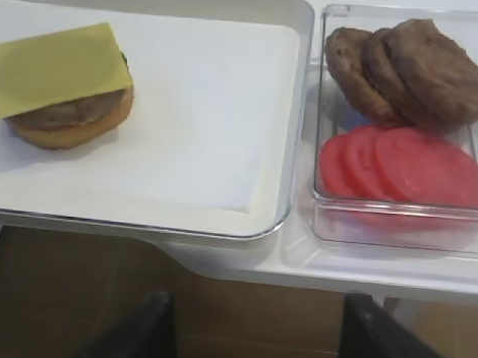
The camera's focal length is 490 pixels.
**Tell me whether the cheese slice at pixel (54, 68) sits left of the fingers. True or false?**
true

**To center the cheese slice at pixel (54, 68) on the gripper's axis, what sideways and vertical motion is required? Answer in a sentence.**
To center the cheese slice at pixel (54, 68) on the tool axis, the gripper moves 141 mm left and 43 mm up.

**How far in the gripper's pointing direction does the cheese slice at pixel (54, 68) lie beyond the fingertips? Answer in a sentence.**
Along where the gripper points, the separation between its tips and the cheese slice at pixel (54, 68) is 259 mm.

